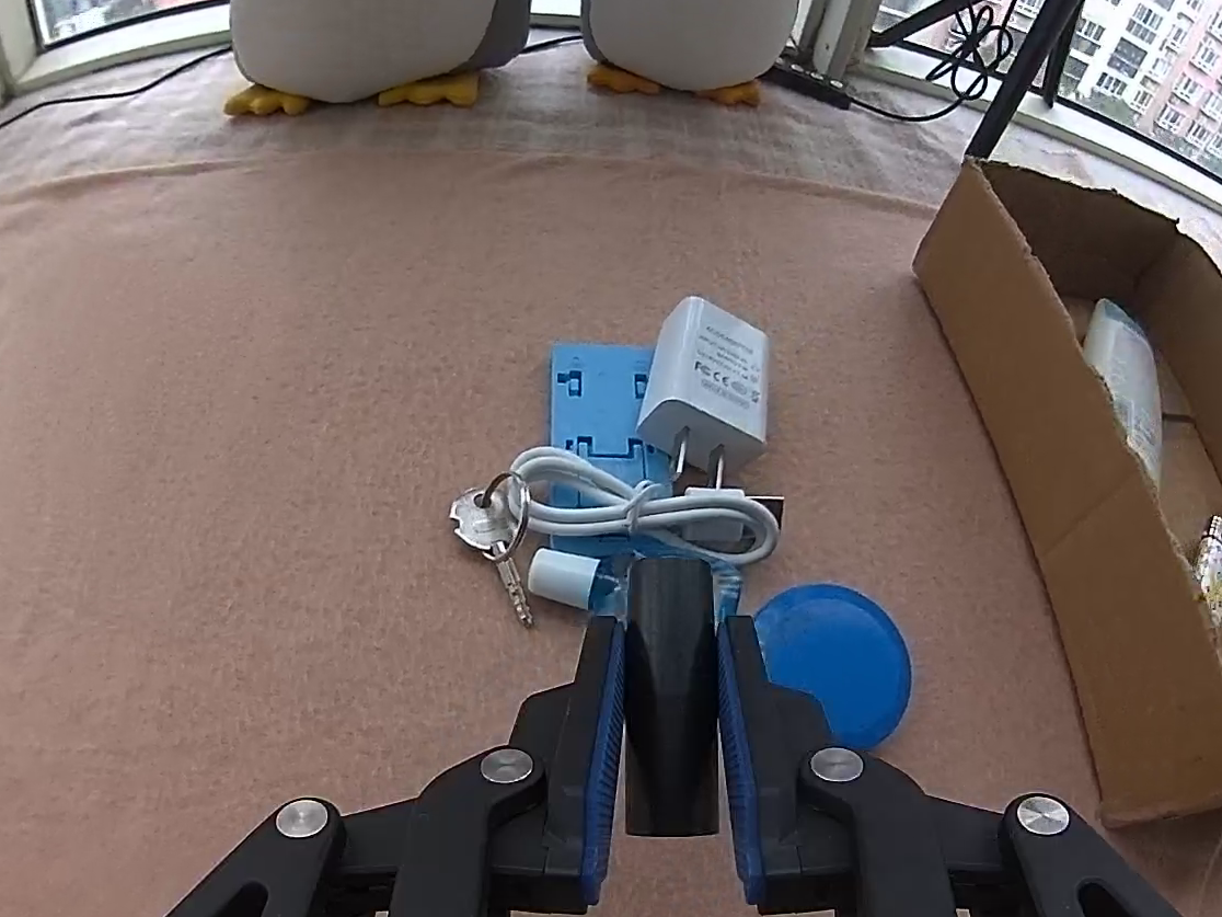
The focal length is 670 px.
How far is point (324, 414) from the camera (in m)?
0.192
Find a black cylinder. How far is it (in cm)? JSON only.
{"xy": [669, 665], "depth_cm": 11.2}
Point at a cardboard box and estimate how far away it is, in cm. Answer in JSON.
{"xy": [1198, 715], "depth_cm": 12.9}
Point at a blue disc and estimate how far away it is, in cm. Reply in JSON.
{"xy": [833, 645], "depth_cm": 16.7}
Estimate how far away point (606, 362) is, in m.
0.213
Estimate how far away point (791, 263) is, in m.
0.270
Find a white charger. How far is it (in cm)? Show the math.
Position in the image: (705, 409)
Opposite edges: (648, 378), (766, 406)
Size in the image = sqrt((766 - 648)^2 + (406 - 378)^2) = 121 px
Real size: about 3.5 cm
Depth = focal length * real size / size in the image = 670 * 3.5 / 121 = 19.4 cm
